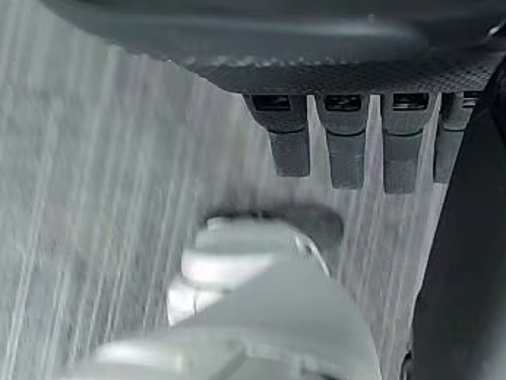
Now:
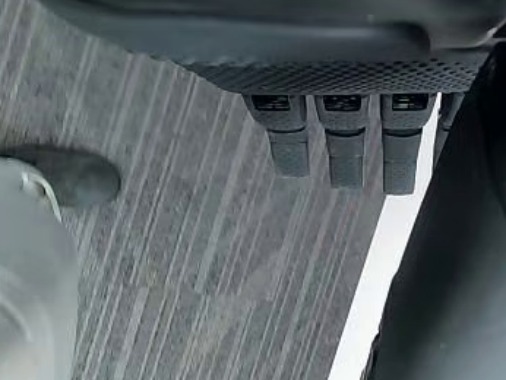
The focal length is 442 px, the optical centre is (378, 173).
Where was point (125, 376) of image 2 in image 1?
out of view
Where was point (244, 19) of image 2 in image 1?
on the gripper
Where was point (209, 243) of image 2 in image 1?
hidden
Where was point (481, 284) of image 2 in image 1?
on the gripper
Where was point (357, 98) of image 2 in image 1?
on the gripper
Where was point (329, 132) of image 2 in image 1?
on the gripper
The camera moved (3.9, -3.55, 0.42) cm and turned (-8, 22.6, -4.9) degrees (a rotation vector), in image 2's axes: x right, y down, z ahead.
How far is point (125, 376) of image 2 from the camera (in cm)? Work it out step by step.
Match in image 1: out of view, so can't triangulate
Estimated depth ≈ 59.3 cm
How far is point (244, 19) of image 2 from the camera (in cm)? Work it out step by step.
Match in image 1: it moves with the camera, so can't triangulate
Estimated depth ≈ 5.6 cm
